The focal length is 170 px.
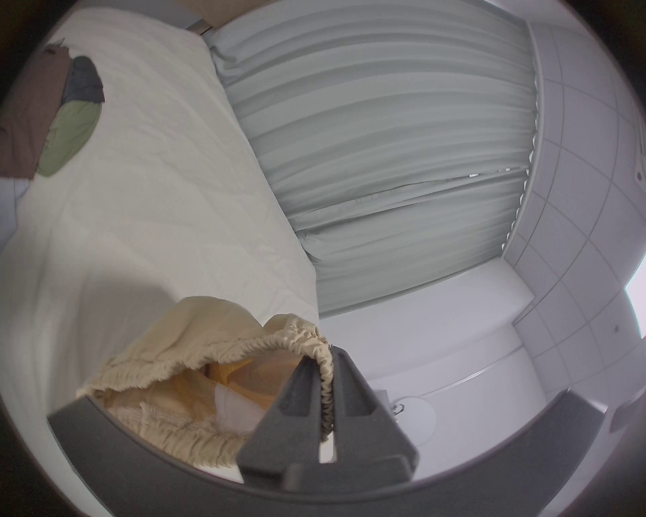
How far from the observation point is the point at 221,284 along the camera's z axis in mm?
432

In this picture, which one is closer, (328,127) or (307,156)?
(328,127)

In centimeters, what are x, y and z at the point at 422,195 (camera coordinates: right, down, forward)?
(75.8, -48.3, 116.8)

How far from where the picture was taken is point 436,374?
1.645 m

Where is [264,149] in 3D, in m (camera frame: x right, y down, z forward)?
(-0.361, -0.685, 0.949)

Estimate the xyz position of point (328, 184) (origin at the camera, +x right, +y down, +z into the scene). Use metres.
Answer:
(0.043, -0.518, 1.159)

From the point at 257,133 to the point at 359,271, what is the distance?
144.9cm

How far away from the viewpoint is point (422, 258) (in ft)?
5.483

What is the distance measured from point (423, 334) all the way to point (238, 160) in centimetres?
236.8

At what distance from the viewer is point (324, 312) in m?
2.126

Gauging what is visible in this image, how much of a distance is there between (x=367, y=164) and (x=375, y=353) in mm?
1975

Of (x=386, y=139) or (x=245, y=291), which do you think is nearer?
(x=245, y=291)

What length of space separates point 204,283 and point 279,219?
2.529 feet

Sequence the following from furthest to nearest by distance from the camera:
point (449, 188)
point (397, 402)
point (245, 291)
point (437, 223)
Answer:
1. point (397, 402)
2. point (437, 223)
3. point (449, 188)
4. point (245, 291)

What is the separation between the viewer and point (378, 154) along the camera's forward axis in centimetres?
101.6

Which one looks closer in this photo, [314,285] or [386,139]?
[386,139]

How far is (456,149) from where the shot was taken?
968 millimetres

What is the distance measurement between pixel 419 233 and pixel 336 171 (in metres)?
0.938

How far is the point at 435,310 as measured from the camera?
6.105 feet

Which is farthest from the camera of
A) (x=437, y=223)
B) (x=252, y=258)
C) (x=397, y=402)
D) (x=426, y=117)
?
(x=397, y=402)

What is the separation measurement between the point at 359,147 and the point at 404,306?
181.7 centimetres

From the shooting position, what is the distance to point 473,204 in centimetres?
125.6

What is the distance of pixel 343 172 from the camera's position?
1102 mm
